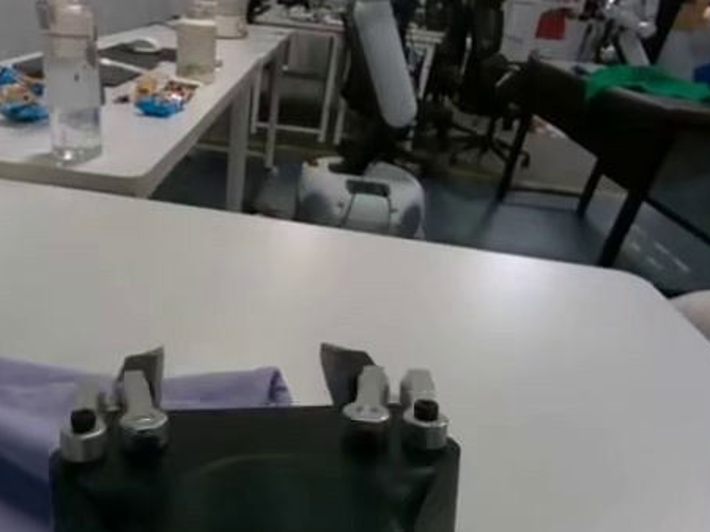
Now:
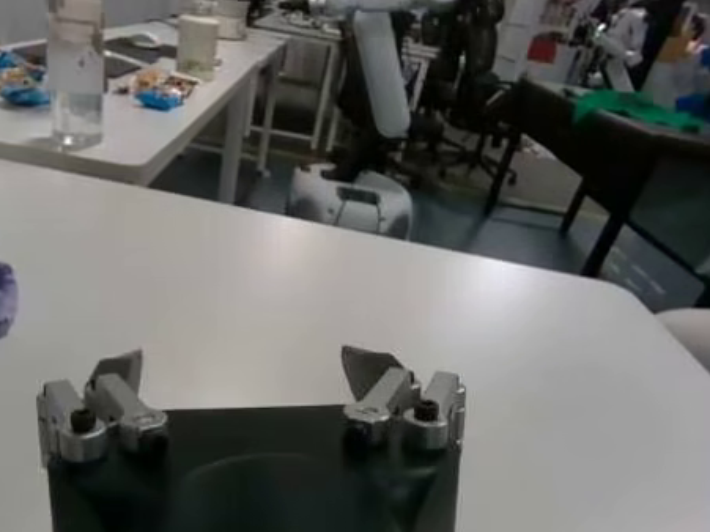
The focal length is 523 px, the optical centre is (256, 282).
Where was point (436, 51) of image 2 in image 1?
[441, 35]
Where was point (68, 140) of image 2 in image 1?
[68, 155]
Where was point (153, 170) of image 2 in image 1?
[156, 178]
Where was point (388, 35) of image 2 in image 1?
[390, 23]
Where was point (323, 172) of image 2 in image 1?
[331, 165]
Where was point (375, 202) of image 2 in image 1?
[385, 193]
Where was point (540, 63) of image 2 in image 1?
[550, 41]
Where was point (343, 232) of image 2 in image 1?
[351, 234]
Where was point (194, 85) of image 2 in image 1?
[194, 89]
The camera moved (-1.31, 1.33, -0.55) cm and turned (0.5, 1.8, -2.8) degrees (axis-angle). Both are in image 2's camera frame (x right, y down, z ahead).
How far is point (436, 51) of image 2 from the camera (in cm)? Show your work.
Match in image 1: (441, 35)
Lens distortion: small
Without the rotation = (441, 35) rotated by (-0.5, -1.8, 2.8) degrees = (434, 52)
Shift in x = 434 - 436 = -2 px, too small to triangulate
Depth by eye ≈ 347.5 cm
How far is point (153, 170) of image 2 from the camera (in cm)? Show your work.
Match in image 1: (156, 178)
Lens distortion: small
Without the rotation = (156, 178) rotated by (-0.5, -1.8, 2.8) degrees = (144, 177)
Shift in x = 144 - 153 = -9 px, too small to triangulate
Depth by eye ≈ 73.4 cm
